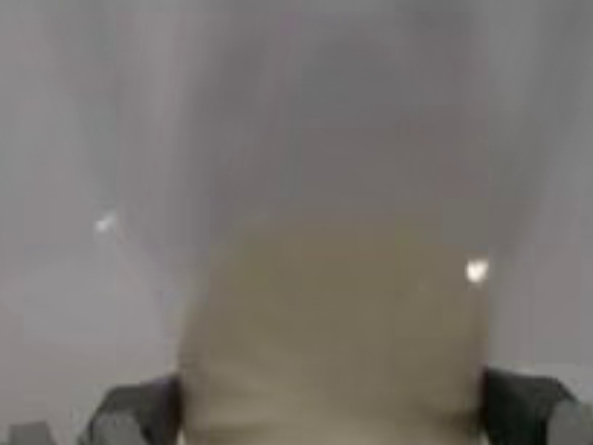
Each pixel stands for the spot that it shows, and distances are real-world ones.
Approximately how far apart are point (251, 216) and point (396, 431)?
0.064 meters

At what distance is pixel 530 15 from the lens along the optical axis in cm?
23.7

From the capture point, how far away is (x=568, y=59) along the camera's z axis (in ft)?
0.787

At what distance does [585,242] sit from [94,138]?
0.128m

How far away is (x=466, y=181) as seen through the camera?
0.244 meters

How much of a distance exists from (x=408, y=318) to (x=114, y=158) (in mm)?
82

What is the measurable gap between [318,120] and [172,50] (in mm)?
40

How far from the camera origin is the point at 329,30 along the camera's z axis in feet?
0.773

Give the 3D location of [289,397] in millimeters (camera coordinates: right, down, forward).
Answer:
(-2, 40, 224)

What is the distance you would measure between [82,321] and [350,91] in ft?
0.291

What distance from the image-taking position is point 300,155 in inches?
9.48

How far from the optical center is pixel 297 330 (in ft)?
0.746

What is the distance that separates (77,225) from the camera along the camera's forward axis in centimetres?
23.9

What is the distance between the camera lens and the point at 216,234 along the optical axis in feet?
0.796

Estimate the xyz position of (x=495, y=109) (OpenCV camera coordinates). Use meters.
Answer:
(0.050, -0.029, 0.241)

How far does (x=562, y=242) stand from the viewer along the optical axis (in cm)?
24.8

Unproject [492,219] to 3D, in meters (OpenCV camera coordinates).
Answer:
(0.051, -0.001, 0.246)
